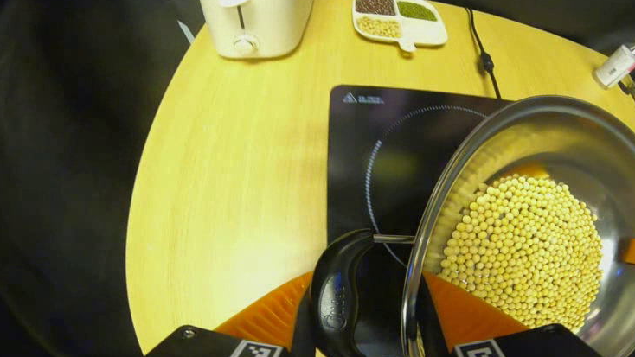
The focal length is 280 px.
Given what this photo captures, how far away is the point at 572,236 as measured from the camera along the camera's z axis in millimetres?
151

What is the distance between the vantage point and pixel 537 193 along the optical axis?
0.17 m

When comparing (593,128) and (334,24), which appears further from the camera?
(334,24)

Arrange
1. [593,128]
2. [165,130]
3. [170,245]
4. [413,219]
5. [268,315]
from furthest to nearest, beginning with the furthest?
[165,130], [170,245], [413,219], [593,128], [268,315]

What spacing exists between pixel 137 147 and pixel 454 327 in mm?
642

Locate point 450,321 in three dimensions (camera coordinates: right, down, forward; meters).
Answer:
(0.046, 0.063, 0.083)

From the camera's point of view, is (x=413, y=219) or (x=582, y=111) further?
(x=413, y=219)

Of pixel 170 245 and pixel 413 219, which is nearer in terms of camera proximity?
pixel 413 219

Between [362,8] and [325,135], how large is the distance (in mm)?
281

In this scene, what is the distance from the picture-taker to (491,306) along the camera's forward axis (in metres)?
0.09

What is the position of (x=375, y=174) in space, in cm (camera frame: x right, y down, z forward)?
(5.2, -0.4, 24.2)

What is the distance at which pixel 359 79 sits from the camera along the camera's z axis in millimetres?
331

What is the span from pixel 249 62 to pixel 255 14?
0.299ft

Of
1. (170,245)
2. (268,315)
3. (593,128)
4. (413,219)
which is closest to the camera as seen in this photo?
(268,315)

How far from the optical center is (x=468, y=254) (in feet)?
0.52

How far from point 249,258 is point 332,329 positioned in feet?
0.53

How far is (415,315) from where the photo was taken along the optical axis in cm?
10.5

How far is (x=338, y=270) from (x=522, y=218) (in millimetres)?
147

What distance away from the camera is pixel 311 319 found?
0.361 feet

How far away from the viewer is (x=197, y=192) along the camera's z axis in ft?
0.92

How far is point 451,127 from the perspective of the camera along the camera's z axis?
0.25 meters

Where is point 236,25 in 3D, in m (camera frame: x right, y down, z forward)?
(-0.107, -0.201, 0.275)

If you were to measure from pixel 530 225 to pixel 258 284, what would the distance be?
241mm
